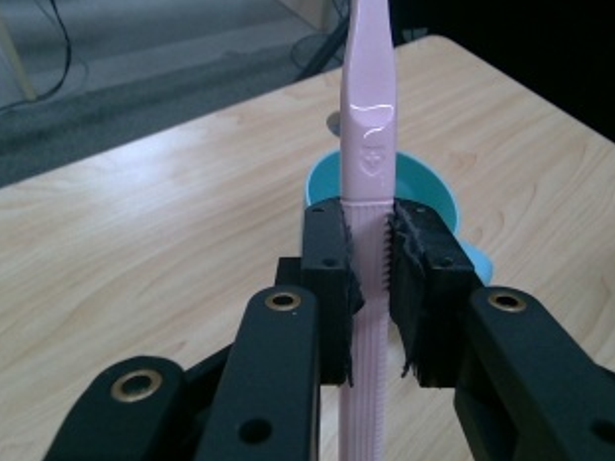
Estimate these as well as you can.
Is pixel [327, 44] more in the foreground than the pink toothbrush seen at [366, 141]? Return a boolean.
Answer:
false
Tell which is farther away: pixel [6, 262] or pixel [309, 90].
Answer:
I'd go with pixel [309, 90].
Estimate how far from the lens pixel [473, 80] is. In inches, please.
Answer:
Depth: 20.8 inches.
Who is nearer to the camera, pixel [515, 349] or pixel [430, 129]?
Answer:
Pixel [515, 349] is closer.
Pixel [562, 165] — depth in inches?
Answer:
Around 17.6 inches.
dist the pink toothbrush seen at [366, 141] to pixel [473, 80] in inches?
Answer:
I get 20.1 inches.
